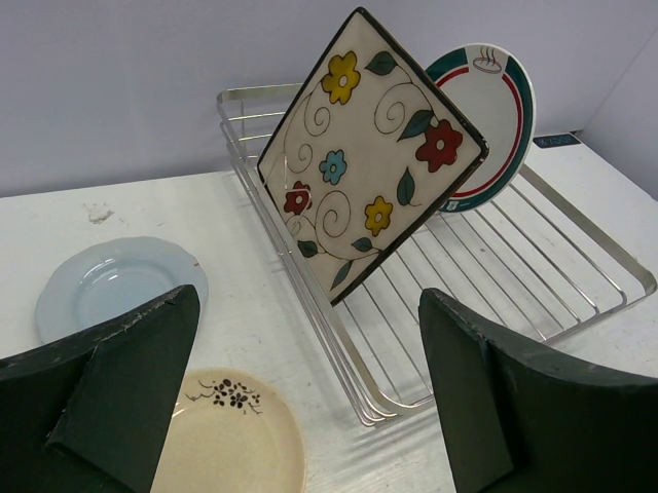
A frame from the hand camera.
- hey, in this photo is the teal-rimmed plate seen at (485,81) on the left or right side of the square floral plate seen at (368,149)?
- right
- Starting at the cream plate seen at (233,439) in the picture, would you move down or up to reach the teal-rimmed plate seen at (485,81)?
- up
- Is the cream plate seen at (233,439) down or up from the square floral plate seen at (368,149) as it appears in the image?
- down
- As the picture shows it, must the cream plate seen at (233,439) be moved right or left so that it lines up with the unmoving gripper?
- right
